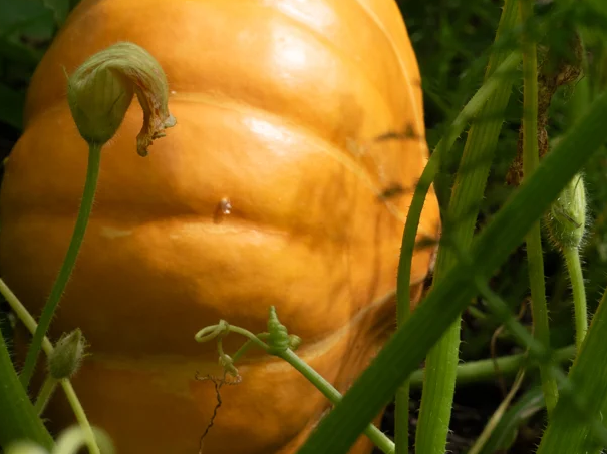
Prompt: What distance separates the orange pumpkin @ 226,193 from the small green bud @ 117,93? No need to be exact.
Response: 12 cm.

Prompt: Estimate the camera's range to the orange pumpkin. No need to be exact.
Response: 73 cm.

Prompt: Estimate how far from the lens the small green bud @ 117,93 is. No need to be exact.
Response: 63 cm.

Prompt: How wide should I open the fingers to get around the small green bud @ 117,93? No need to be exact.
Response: 4 cm.

